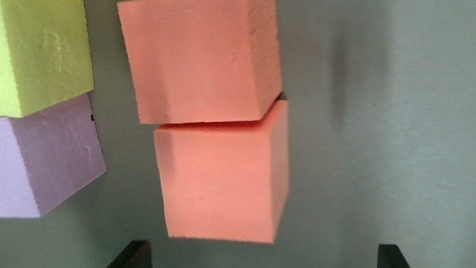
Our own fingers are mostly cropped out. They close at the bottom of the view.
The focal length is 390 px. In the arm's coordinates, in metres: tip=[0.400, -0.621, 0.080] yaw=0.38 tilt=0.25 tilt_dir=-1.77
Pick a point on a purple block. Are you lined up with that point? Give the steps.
Purple block: pixel (32, 161)
Where the gripper would land: (280, 212)
Error right in the image: about -0.135 m
Error up in the image: about 0.028 m
Image right, in the arm's axes = (cos(yaw), sin(yaw)) = (cos(0.38), sin(0.38)) = (0.929, 0.371)
Image up, in the arm's axes = (-sin(yaw), cos(yaw)) = (-0.371, 0.929)
Move = error right * image right + error up * image up = -0.135 * (0.929, 0.371) + 0.028 * (-0.371, 0.929) = (-0.136, -0.024) m
Goal = tip + move = (0.400, -0.621) + (-0.136, -0.024) = (0.264, -0.645) m
Distance to move = sqrt((-0.136)^2 + (-0.024)^2) = 0.138 m
Lined up (within 0.02 m)? 0.138 >= 0.02, so no
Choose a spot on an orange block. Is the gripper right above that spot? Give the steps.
Orange block: pixel (223, 171)
Where the gripper would land: (280, 212)
Error right in the image: about -0.026 m
Error up in the image: about 0.029 m
Image right, in the arm's axes = (cos(yaw), sin(yaw)) = (cos(0.38), sin(0.38)) = (0.929, 0.371)
Image up, in the arm's axes = (-sin(yaw), cos(yaw)) = (-0.371, 0.929)
Move = error right * image right + error up * image up = -0.026 * (0.929, 0.371) + 0.029 * (-0.371, 0.929) = (-0.035, 0.017) m
Goal = tip + move = (0.400, -0.621) + (-0.035, 0.017) = (0.365, -0.604) m
Distance to move = sqrt((-0.035)^2 + 0.017^2) = 0.039 m
Lined up (within 0.02 m)? 0.039 >= 0.02, so no
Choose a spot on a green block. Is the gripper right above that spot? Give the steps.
Green block: pixel (30, 52)
Where the gripper would land: (280, 212)
Error right in the image: about -0.129 m
Error up in the image: about 0.086 m
Image right, in the arm's axes = (cos(yaw), sin(yaw)) = (cos(0.38), sin(0.38)) = (0.929, 0.371)
Image up, in the arm's axes = (-sin(yaw), cos(yaw)) = (-0.371, 0.929)
Move = error right * image right + error up * image up = -0.129 * (0.929, 0.371) + 0.086 * (-0.371, 0.929) = (-0.152, 0.032) m
Goal = tip + move = (0.400, -0.621) + (-0.152, 0.032) = (0.248, -0.589) m
Distance to move = sqrt((-0.152)^2 + 0.032^2) = 0.155 m
Lined up (within 0.02 m)? 0.155 >= 0.02, so no
